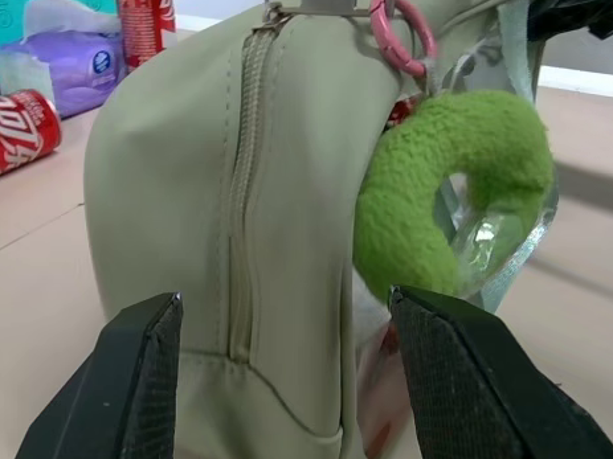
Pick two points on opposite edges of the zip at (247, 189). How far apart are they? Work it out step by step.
Physical size ≈ 8.7 cm
Opposite edges: (229, 348), (267, 21)
Size in the image = √((267 − 229)² + (348 − 21)²) = 329 px
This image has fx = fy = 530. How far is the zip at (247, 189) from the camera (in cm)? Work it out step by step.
Distance = focal length × physical size ÷ size in the image = 530 × 8.7 ÷ 329 = 14.0 cm
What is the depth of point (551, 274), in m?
0.31
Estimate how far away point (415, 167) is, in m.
0.12
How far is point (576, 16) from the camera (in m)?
0.24
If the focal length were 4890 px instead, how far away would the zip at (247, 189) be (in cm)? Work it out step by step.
Distance = focal length × physical size ÷ size in the image = 4890 × 8.7 ÷ 329 = 129.3 cm
